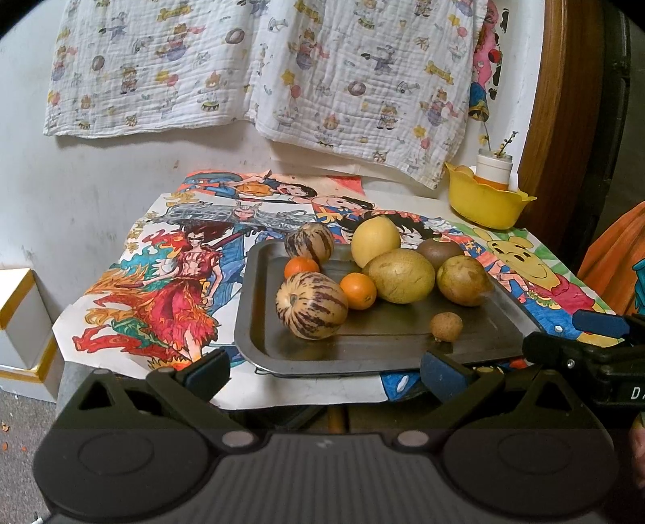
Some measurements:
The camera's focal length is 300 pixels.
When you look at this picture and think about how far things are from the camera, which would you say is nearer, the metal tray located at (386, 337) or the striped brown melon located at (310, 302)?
The striped brown melon is closest.
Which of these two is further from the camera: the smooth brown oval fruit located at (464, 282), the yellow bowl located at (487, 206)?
The yellow bowl is further.
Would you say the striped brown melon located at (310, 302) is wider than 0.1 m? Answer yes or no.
No
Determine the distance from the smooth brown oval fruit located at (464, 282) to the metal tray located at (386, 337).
roughly 11 cm
